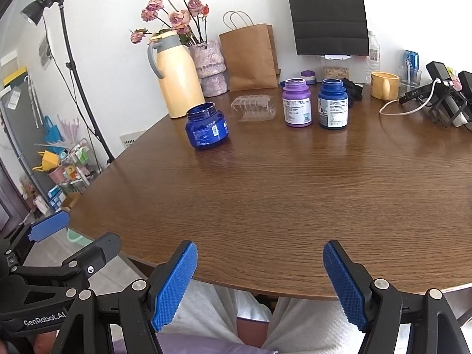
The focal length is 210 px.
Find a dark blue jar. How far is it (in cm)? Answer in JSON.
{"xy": [206, 127], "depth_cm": 39.1}
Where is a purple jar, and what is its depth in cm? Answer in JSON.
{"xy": [296, 94], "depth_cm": 38.5}
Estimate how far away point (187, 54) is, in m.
0.560
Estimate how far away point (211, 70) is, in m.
0.705
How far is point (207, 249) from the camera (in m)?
0.234
